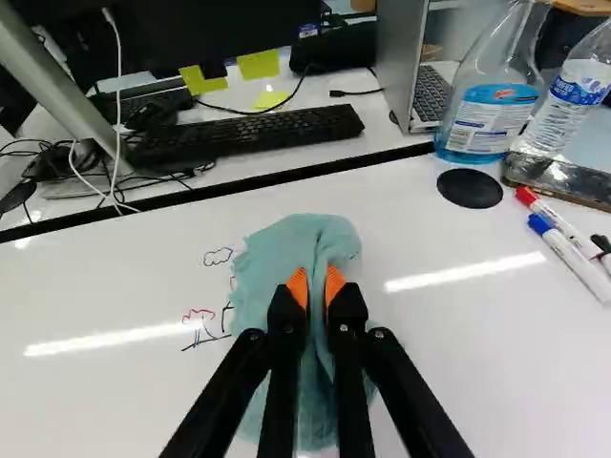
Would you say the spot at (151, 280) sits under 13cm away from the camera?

no

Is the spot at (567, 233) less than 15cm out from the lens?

no

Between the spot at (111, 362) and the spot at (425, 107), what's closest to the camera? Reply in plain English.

The spot at (111, 362) is closest.

